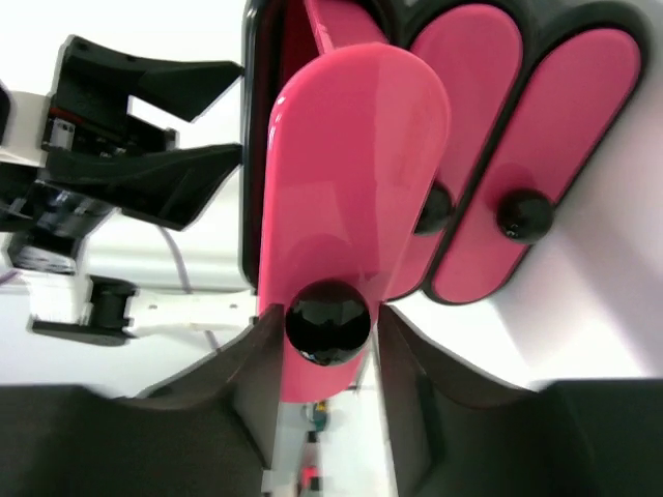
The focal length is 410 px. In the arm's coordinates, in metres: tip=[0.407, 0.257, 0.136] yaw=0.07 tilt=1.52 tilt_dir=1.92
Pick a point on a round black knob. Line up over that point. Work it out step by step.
Round black knob: at (327, 318)
Spot straight below the gripper: (659, 328)
Offset right in the picture ≈ 0.012 m (measured in the arm's xy plane; from this camera angle, the point appears left of the landing spot)
Offset up in the picture ≈ -0.006 m (measured in the arm's xy plane; from this camera angle, the point appears above the landing spot)
Picture right, in the arm's axes = (cos(yaw), sin(yaw)) = (cos(0.07), sin(0.07)) = (0.998, 0.070)
Picture up, in the arm's axes = (-sin(yaw), cos(yaw)) = (-0.070, 0.998)
Move = offset right * picture right + offset up * picture up = 0.012 * (0.998, 0.070) + (-0.006) * (-0.070, 0.998) = (0.012, -0.005) m
Goal = tip + move = (0.407, 0.257) + (0.012, -0.005) = (0.419, 0.252) m
Length of the move = sqrt(0.012^2 + (-0.005)^2) = 0.013 m
Lined up before moving (within 0.02 m)? 0.013 < 0.02, so yes
